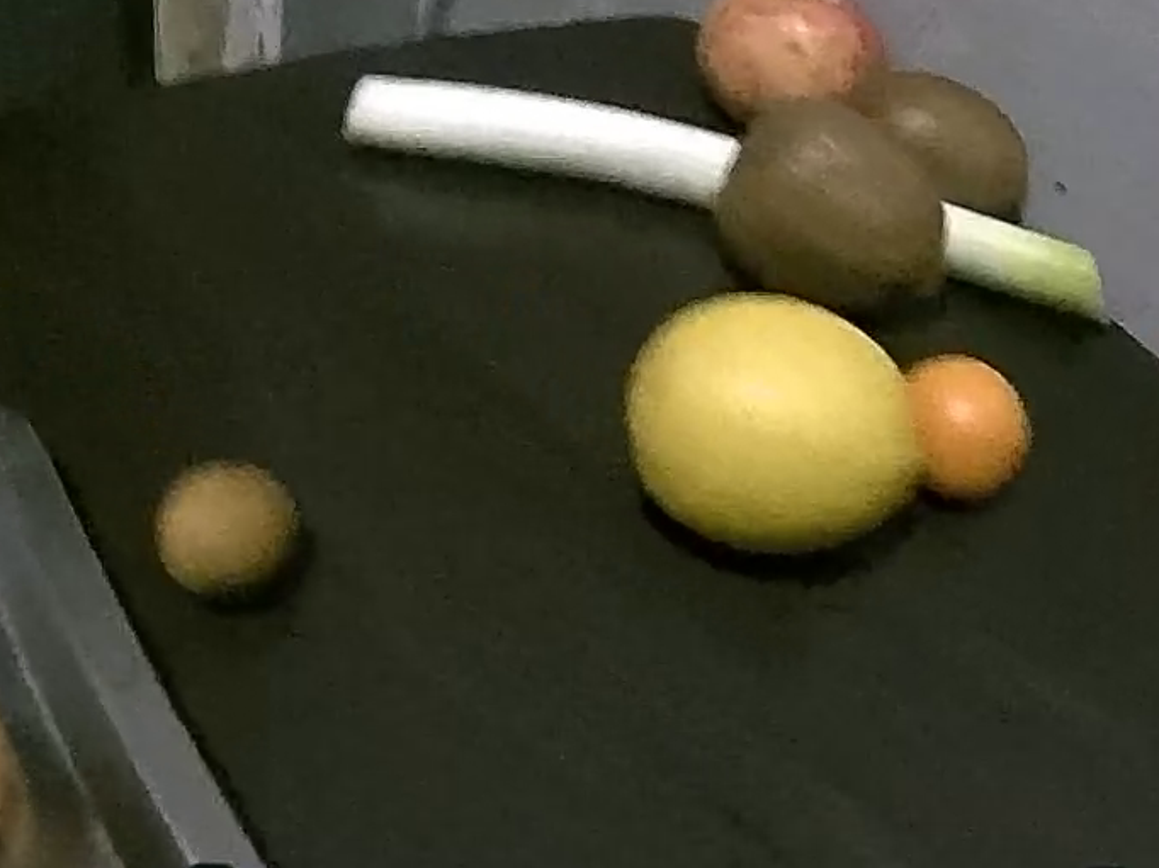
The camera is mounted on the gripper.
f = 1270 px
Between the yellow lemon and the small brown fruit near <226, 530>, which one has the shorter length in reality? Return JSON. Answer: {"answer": "small brown fruit"}
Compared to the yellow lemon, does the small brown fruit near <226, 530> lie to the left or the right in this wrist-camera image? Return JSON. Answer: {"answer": "left"}
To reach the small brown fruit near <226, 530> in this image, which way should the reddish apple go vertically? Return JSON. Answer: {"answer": "down"}
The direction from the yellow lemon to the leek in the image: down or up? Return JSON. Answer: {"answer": "up"}
